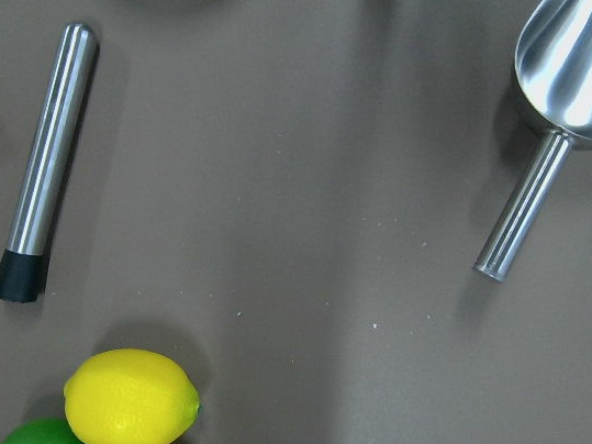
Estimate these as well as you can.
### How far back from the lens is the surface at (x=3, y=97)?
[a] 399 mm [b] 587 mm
a

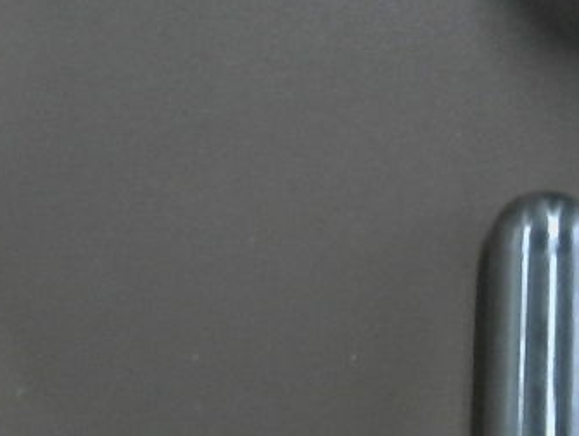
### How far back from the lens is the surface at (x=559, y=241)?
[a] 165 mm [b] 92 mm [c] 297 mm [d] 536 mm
a

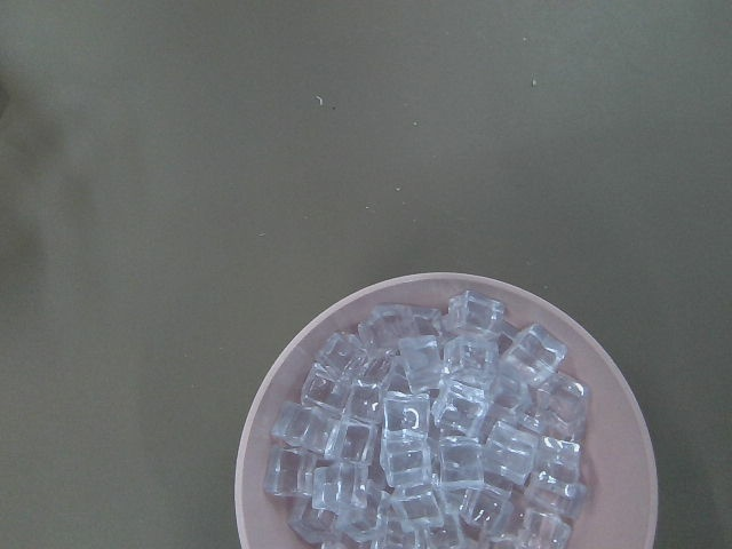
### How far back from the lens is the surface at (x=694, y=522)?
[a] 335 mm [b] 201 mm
a

